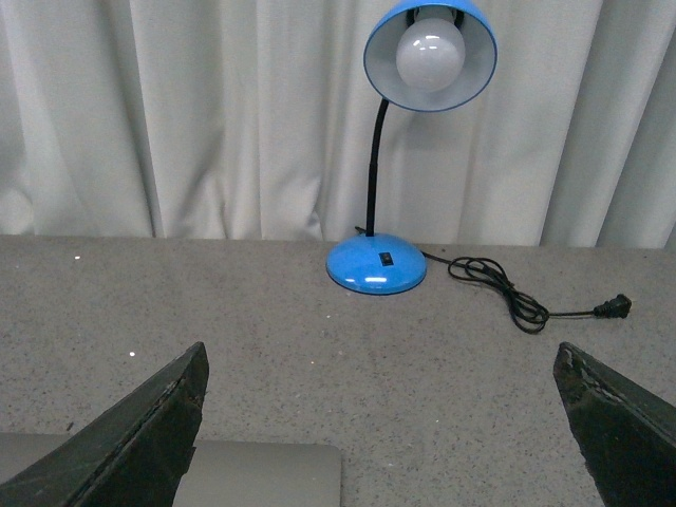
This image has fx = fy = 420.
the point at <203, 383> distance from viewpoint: 9.6 centimeters.
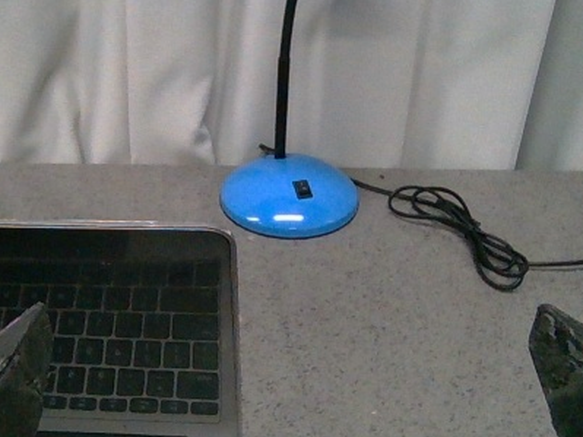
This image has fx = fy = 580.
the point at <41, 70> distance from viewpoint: 60.1 centimeters.
